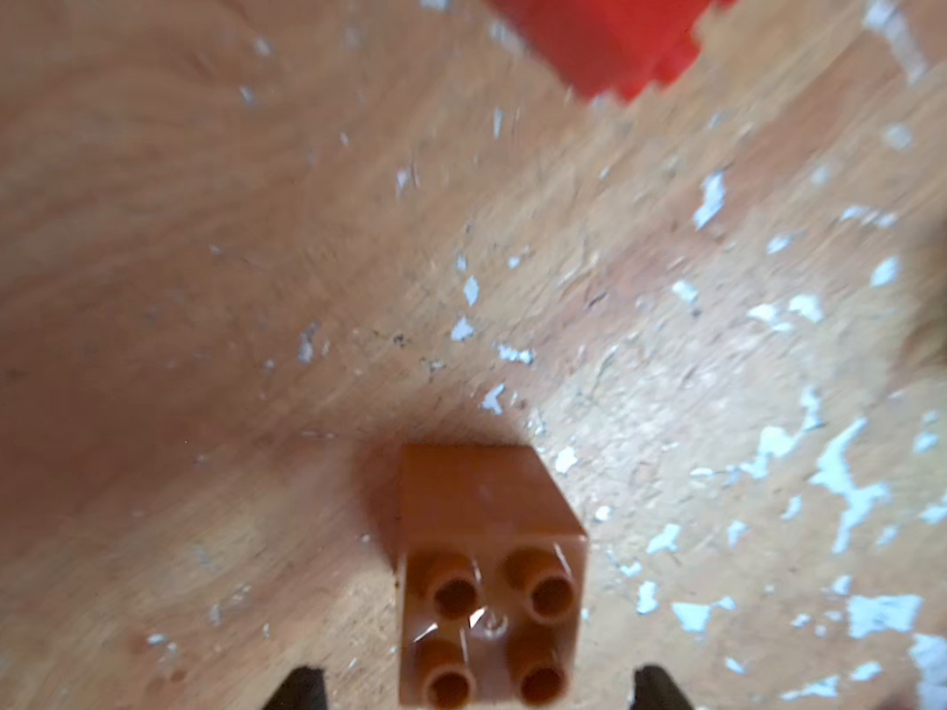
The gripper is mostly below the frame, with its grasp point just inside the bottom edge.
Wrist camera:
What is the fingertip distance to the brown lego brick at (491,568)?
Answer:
Approximately 2 centimeters
